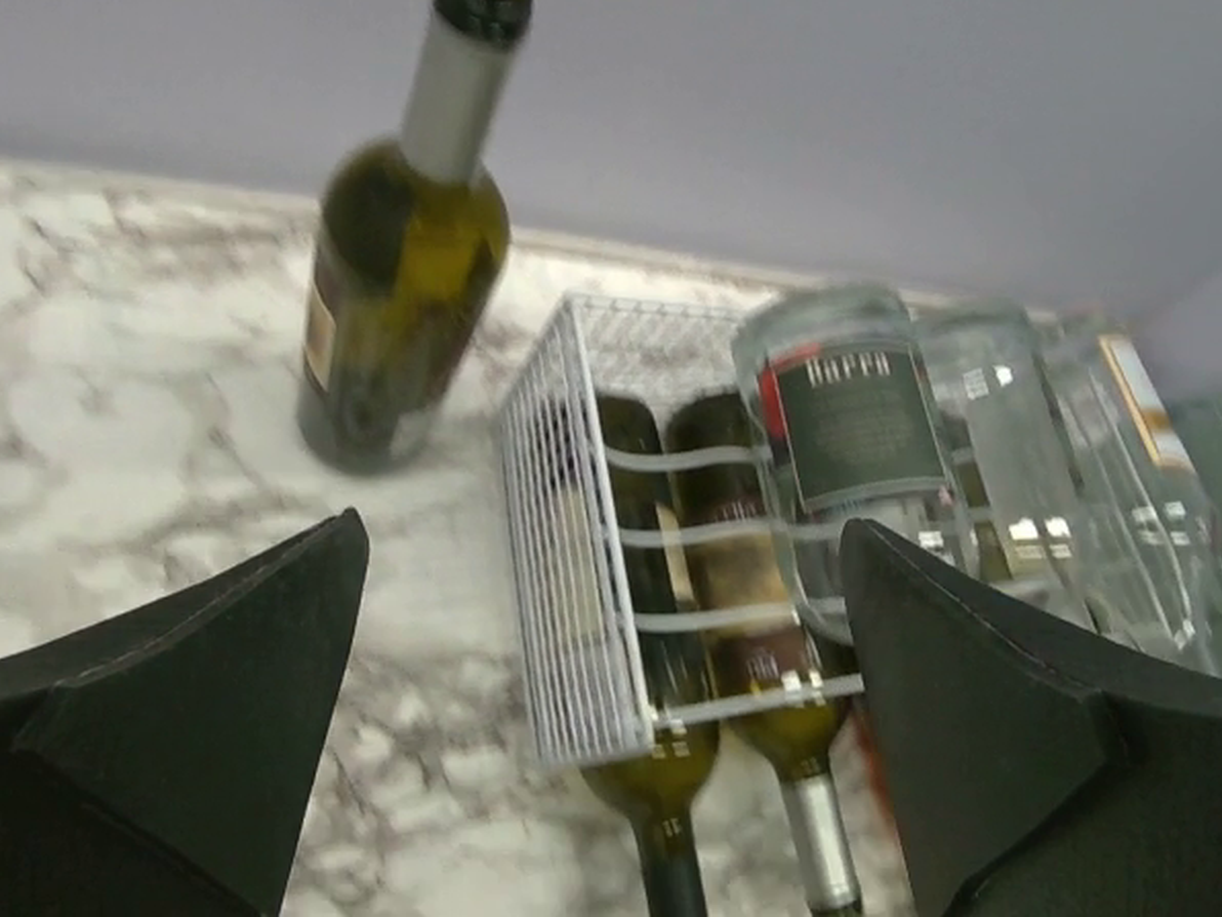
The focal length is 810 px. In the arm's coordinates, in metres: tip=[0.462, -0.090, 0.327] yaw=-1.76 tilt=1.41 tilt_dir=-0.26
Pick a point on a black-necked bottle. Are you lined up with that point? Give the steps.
Black-necked bottle: at (415, 218)
Where the gripper would land if it went straight down: (365, 756)
Offset right in the image: about -0.036 m, after correcting for the viewing angle (in raw pixels, the point is right of the landing spot)
Offset up in the image: about 0.152 m
Image right, in the arm's axes = (cos(yaw), sin(yaw)) = (cos(-1.76), sin(-1.76)) = (-0.188, -0.982)
Image up, in the arm's axes = (-sin(yaw), cos(yaw)) = (0.982, -0.188)
Move = offset right * image right + offset up * image up = -0.036 * (-0.188, -0.982) + 0.152 * (0.982, -0.188) = (0.156, 0.007) m
Target = tip + move = (0.462, -0.090) + (0.156, 0.007) = (0.618, -0.083) m
Length of the move = sqrt(0.156^2 + 0.007^2) = 0.156 m
Lined up (within 0.02 m)? 0.156 >= 0.02, so no
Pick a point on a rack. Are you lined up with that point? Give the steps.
Rack: at (661, 353)
Where the gripper would land if it went straight down: (365, 756)
Offset right in the image: about 0.158 m
Offset up in the image: about 0.276 m
Image right, in the arm's axes = (cos(yaw), sin(yaw)) = (cos(-1.76), sin(-1.76)) = (-0.188, -0.982)
Image up, in the arm's axes = (-sin(yaw), cos(yaw)) = (0.982, -0.188)
Move = offset right * image right + offset up * image up = 0.158 * (-0.188, -0.982) + 0.276 * (0.982, -0.188) = (0.241, -0.207) m
Target = tip + move = (0.462, -0.090) + (0.241, -0.207) = (0.703, -0.297) m
Length of the move = sqrt(0.241^2 + (-0.207)^2) = 0.318 m
Lined up (within 0.02 m)? 0.318 >= 0.02, so no
